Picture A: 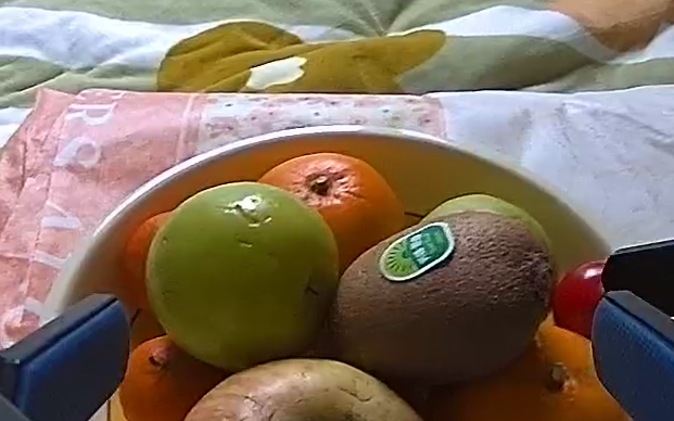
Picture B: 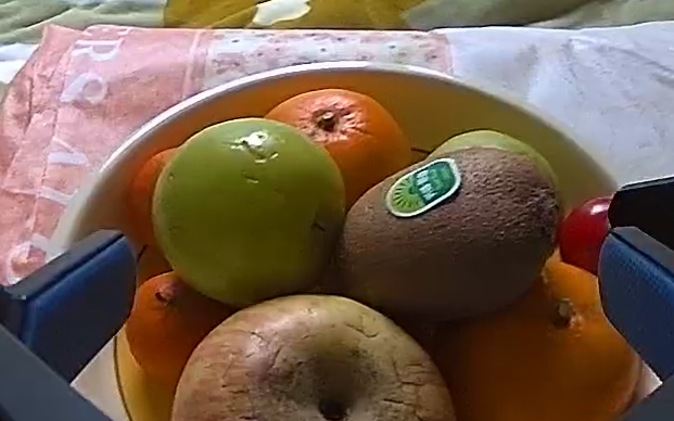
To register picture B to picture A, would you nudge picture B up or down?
down
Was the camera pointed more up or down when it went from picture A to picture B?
down
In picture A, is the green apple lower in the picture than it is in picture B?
yes
